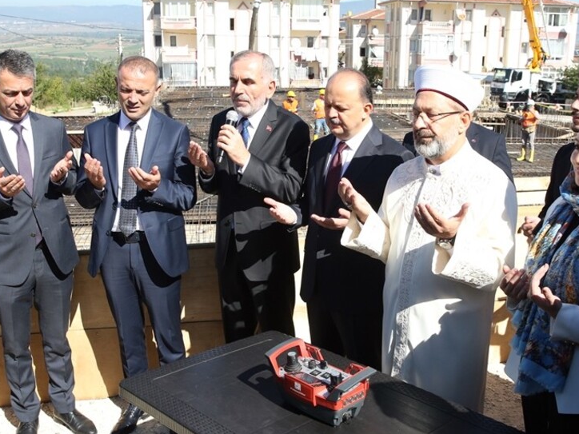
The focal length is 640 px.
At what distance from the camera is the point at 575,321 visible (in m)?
1.97

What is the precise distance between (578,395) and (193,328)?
2.40 meters

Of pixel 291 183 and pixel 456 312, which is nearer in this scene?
pixel 456 312

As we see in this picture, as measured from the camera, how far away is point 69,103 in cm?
6209

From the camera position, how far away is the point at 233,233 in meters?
3.28

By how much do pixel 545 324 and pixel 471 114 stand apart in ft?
3.04

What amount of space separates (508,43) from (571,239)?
51333 millimetres

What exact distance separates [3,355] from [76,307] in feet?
1.59

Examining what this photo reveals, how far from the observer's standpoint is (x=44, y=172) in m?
3.28

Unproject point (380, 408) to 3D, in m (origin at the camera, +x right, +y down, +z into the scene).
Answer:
(0.30, 0.64, 2.12)

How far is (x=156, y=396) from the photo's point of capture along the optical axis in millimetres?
2242

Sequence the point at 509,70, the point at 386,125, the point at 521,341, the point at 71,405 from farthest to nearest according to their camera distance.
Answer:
the point at 509,70 → the point at 386,125 → the point at 71,405 → the point at 521,341

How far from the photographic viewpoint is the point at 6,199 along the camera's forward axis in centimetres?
308

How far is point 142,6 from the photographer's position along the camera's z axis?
1833 inches

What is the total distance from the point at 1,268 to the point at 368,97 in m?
2.00

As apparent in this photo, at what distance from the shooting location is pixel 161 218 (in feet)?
10.8

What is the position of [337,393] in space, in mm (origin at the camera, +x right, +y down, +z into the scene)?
(148, 551, 1980)

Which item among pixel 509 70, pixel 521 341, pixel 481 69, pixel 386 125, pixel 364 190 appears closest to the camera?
pixel 521 341

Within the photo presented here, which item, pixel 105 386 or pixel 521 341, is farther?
pixel 105 386

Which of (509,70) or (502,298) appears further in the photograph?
(509,70)

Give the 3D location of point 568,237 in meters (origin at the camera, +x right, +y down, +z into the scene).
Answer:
(0.95, 0.07, 2.16)

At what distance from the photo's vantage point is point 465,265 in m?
2.36

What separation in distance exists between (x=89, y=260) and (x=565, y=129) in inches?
677
